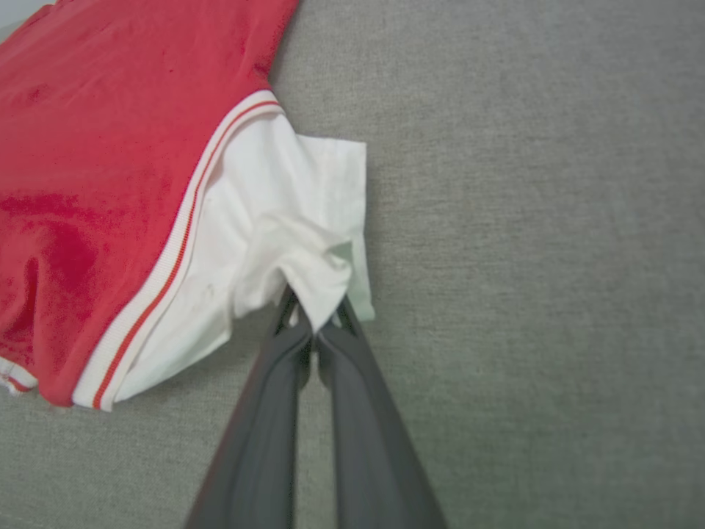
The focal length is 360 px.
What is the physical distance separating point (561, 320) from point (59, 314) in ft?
0.662

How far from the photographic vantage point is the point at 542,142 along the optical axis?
0.520 ft

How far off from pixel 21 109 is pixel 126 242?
0.173 m

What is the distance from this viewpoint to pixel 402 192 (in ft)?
0.512

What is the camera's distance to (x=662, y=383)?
0.118 metres

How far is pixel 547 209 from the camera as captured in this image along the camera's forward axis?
147 millimetres

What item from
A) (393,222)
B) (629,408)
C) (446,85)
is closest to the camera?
(629,408)

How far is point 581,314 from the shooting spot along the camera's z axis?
13.1 centimetres

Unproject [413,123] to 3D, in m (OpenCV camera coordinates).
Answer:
(0.028, -0.066, 0.170)

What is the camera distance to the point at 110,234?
163mm

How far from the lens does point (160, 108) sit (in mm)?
198

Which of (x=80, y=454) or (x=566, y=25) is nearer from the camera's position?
(x=80, y=454)

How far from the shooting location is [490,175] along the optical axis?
15.5cm

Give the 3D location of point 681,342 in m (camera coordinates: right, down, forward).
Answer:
(0.105, 0.025, 0.123)

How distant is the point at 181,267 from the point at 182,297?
0.57 inches

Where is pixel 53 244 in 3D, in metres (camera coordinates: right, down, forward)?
(-0.144, -0.010, 0.155)

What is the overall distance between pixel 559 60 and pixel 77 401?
0.264 meters

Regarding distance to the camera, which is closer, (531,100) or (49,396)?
(49,396)

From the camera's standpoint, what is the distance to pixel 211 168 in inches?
6.05

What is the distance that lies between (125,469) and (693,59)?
11.94 inches

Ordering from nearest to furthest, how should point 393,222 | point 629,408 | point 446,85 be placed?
point 629,408 < point 393,222 < point 446,85

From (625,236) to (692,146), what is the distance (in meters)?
0.051
